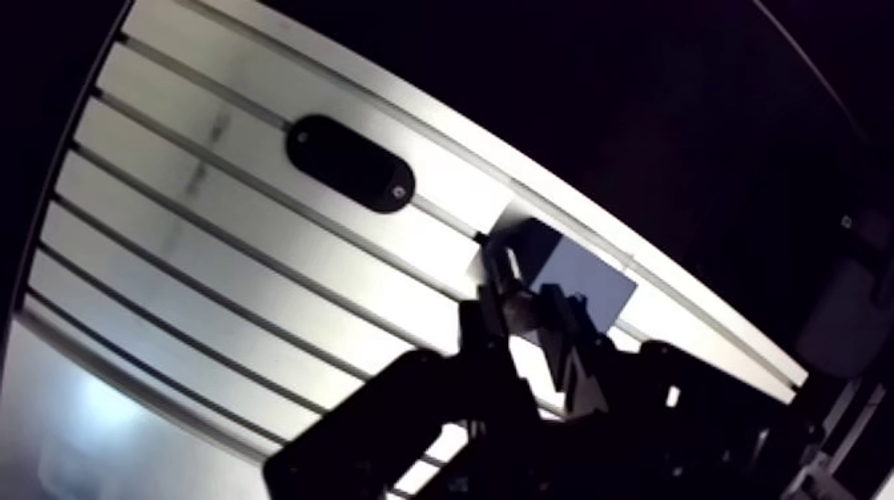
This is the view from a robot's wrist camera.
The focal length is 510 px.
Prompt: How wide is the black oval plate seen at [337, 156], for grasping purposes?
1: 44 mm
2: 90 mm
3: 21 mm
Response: 1

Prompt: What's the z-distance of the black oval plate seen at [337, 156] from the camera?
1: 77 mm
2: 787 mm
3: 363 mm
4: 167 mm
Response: 3

